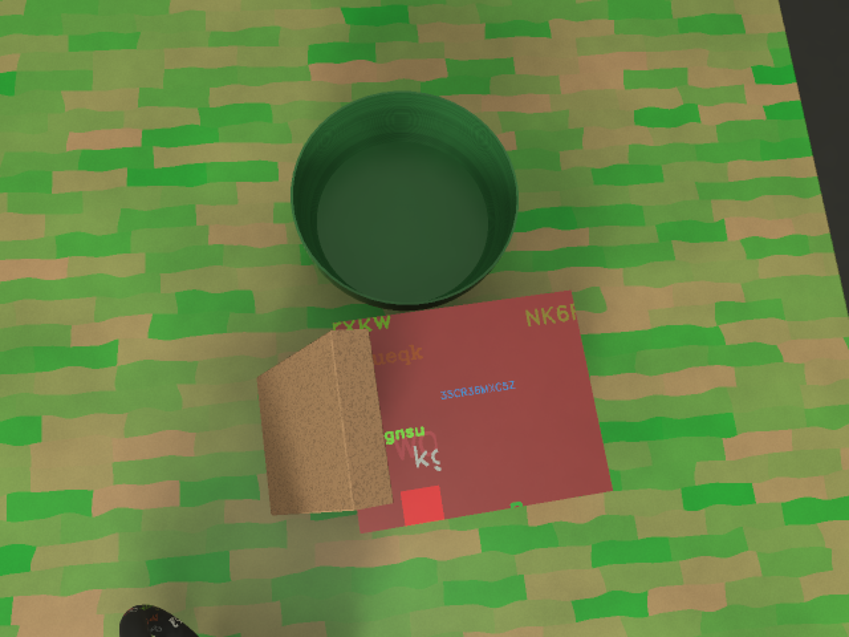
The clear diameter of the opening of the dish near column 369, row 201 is 4.0 inches.
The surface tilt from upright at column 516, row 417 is 90 degrees.
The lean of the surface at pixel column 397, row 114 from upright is 12 degrees.
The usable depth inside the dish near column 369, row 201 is 1.3 inches.
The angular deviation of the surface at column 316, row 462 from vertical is 26 degrees.
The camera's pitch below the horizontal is 77 degrees.
